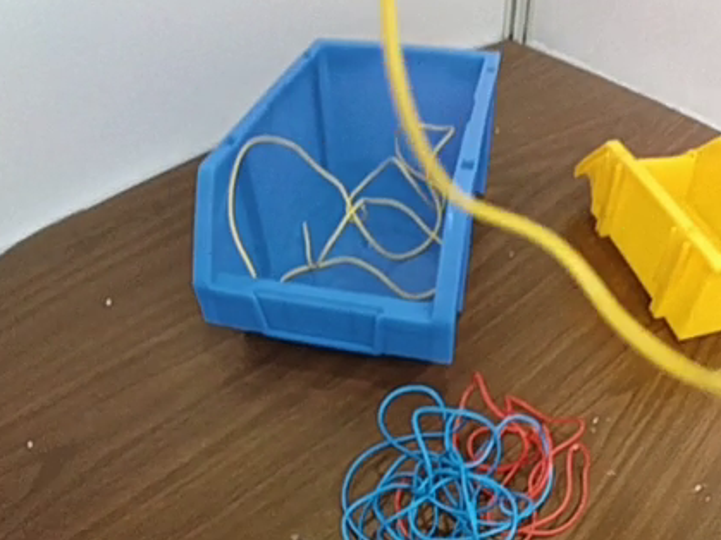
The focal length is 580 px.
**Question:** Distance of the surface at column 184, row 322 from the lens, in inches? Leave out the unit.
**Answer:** 15.1

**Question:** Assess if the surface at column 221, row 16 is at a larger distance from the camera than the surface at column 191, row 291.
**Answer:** Yes.

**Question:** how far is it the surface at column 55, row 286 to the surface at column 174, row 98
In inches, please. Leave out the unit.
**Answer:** 8.6

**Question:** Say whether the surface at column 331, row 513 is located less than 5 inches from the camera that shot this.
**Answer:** No.

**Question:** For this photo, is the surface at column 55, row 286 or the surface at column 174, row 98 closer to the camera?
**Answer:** surface at column 55, row 286

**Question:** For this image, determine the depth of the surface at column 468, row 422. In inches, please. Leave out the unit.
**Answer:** 12.3

